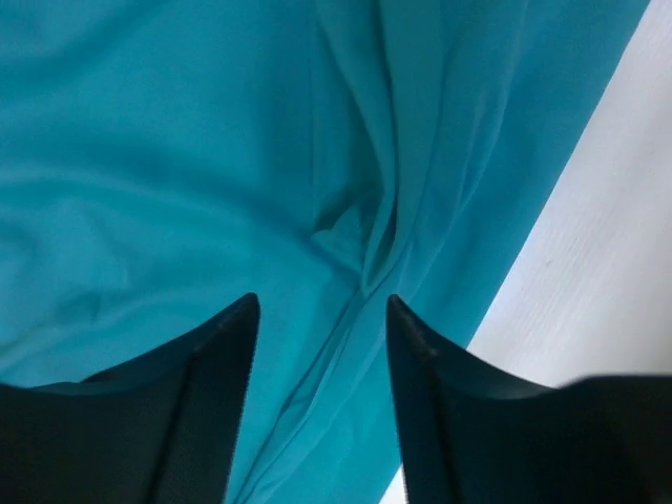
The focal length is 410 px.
Depth to the surface at (62, 151), please. Use inches. Just the number. -> 7.7
From the surface at (264, 166), how far is the surface at (324, 96), in inches? Just the number. -> 1.7
Could you figure out which of the surface at (319, 485) and the surface at (669, 293) is farther away? -> surface at (319, 485)
